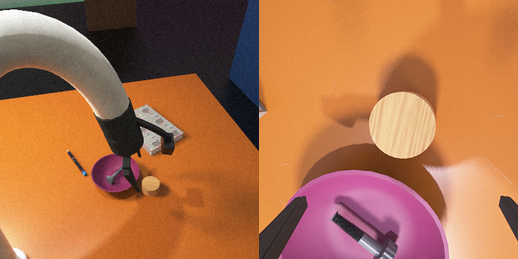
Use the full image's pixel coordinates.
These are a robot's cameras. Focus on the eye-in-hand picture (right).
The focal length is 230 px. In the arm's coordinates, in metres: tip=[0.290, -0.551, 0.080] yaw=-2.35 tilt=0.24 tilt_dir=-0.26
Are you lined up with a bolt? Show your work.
Bolt: at (366, 239)
Spot straight below the gripper: (416, 155)
Offset right in the picture ≈ -0.037 m
Offset up in the picture ≈ -0.066 m
Picture right, in the arm's axes = (cos(yaw), sin(yaw)) = (cos(-2.35), sin(-2.35)) = (-0.703, -0.711)
Picture up, in the arm's axes = (-sin(yaw), cos(yaw)) = (0.711, -0.703)
Move = offset right * picture right + offset up * picture up = -0.037 * (-0.703, -0.711) + (-0.066) * (0.711, -0.703) = (-0.021, 0.073) m
Goal = tip + move = (0.290, -0.551) + (-0.021, 0.073) = (0.269, -0.478) m
Length of the move = sqrt((-0.021)^2 + 0.073^2) = 0.076 m
Lined up (within 0.02 m)? 0.076 >= 0.02, so no
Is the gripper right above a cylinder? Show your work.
Cylinder: at (402, 124)
Spot straight below the gripper: (416, 155)
Offset right in the picture ≈ -0.008 m
Offset up in the picture ≈ 0.030 m
Picture right, in the arm's axes = (cos(yaw), sin(yaw)) = (cos(-2.35), sin(-2.35)) = (-0.703, -0.711)
Picture up, in the arm's axes = (-sin(yaw), cos(yaw)) = (0.711, -0.703)
Move = offset right * picture right + offset up * picture up = -0.008 * (-0.703, -0.711) + 0.030 * (0.711, -0.703) = (0.027, -0.015) m
Goal = tip + move = (0.290, -0.551) + (0.027, -0.015) = (0.317, -0.566) m
Length of the move = sqrt(0.027^2 + (-0.015)^2) = 0.031 m
Lined up (within 0.02 m)? 0.031 >= 0.02, so no
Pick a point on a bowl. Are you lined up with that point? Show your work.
Bowl: at (368, 212)
Spot straight below the gripper: (416, 155)
Offset right in the picture ≈ -0.040 m
Offset up in the picture ≈ -0.051 m
Picture right, in the arm's axes = (cos(yaw), sin(yaw)) = (cos(-2.35), sin(-2.35)) = (-0.703, -0.711)
Picture up, in the arm's axes = (-sin(yaw), cos(yaw)) = (0.711, -0.703)
Move = offset right * picture right + offset up * picture up = -0.040 * (-0.703, -0.711) + (-0.051) * (0.711, -0.703) = (-0.008, 0.064) m
Goal = tip + move = (0.290, -0.551) + (-0.008, 0.064) = (0.282, -0.487) m
Length of the move = sqrt((-0.008)^2 + 0.064^2) = 0.064 m
Lined up (within 0.02 m)? 0.064 >= 0.02, so no
